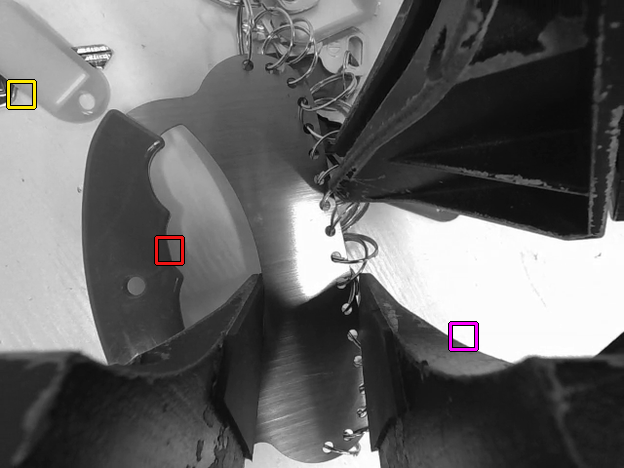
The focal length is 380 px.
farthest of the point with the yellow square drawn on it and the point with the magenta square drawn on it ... The point with the magenta square drawn on it
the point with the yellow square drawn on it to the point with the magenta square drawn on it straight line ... 0.200 metres
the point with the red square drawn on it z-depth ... 0.141 metres
